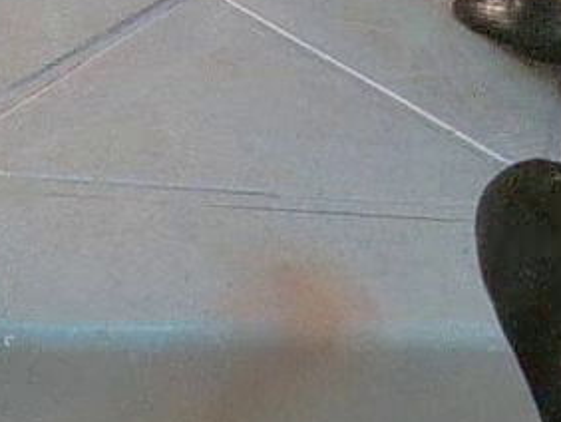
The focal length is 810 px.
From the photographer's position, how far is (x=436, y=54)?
0.246m

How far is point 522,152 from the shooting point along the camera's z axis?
0.719ft

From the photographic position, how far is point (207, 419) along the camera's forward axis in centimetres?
14.8

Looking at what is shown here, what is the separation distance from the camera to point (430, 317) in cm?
15.9

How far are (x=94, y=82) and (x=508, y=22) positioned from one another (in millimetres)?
133

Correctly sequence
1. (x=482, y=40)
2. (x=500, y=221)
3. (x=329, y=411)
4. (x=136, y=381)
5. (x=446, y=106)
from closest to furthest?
(x=500, y=221) → (x=136, y=381) → (x=329, y=411) → (x=446, y=106) → (x=482, y=40)

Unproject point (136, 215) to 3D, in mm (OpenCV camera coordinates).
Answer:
(-28, 1, 153)

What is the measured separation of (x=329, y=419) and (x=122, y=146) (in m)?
0.069

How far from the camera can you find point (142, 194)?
0.158 metres

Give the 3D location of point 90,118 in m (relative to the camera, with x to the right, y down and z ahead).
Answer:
(-0.041, -0.020, 0.172)

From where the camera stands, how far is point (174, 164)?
168mm

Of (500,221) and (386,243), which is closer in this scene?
(500,221)

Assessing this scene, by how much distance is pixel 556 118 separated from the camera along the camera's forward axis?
238 mm

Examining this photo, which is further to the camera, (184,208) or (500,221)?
(184,208)

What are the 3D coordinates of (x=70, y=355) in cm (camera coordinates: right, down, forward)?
(-3.4, 2.4, 13.1)

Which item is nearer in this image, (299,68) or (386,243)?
(386,243)

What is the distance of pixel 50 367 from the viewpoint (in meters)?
0.131

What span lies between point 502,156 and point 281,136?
0.062 meters

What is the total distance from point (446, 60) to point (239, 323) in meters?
0.134

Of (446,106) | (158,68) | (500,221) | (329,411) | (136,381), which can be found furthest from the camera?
(446,106)

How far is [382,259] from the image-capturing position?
0.546 ft

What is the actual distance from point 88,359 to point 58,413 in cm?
1.2

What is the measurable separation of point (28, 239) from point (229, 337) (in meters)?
0.039
